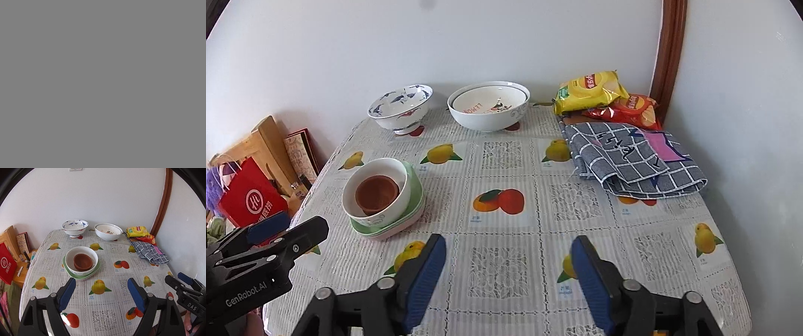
What distance is the worktop at x=116, y=298 from the camera at?
[A] 535 mm
[B] 65 mm
[C] 131 mm
[D] 265 mm

[D] 265 mm

Estimate how far from the lens the white ceramic bowl at x=69, y=262 is.
[A] 274 mm
[B] 68 mm
[C] 136 mm
[D] 34 mm

[A] 274 mm

Is the surface at x=90, y=222 set back farther from the camera than the surface at x=148, y=274?
[A] No
[B] Yes

[B] Yes

What distance separates the surface at x=89, y=316 from the camera?
[A] 291 mm
[B] 206 mm

[B] 206 mm

Which of the two, the surface at x=162, y=291 or the surface at x=103, y=324, is further from the camera?
[A] the surface at x=162, y=291
[B] the surface at x=103, y=324

[A] the surface at x=162, y=291

What is the distance between the camera and the small brown clay bowl at x=83, y=260?
[A] 645 mm
[B] 296 mm
[C] 3060 mm
[D] 1405 mm

[B] 296 mm

How far is the small brown clay bowl at x=83, y=260 away from the white ceramic bowl at x=69, y=262?
[A] 27 mm
[B] 52 mm

[B] 52 mm

